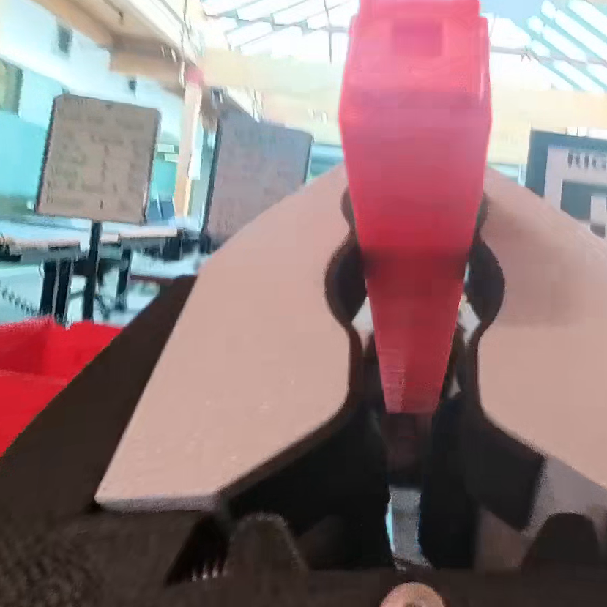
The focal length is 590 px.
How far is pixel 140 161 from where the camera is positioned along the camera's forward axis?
5.376ft

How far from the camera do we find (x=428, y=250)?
0.099m

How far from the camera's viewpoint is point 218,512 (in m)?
0.069

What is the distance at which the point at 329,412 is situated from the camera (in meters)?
0.075

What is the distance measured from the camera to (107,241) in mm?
4509

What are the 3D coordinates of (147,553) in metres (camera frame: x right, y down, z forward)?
(-0.014, 0.024, 0.067)

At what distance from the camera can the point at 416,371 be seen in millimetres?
141

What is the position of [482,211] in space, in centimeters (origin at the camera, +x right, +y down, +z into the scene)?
(3.3, -1.7, 10.2)

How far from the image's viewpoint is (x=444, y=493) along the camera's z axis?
244mm

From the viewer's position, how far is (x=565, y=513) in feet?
0.200

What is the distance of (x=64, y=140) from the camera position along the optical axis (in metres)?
1.600

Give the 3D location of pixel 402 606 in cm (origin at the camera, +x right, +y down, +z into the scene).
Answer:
(1.0, 2.6, 5.5)
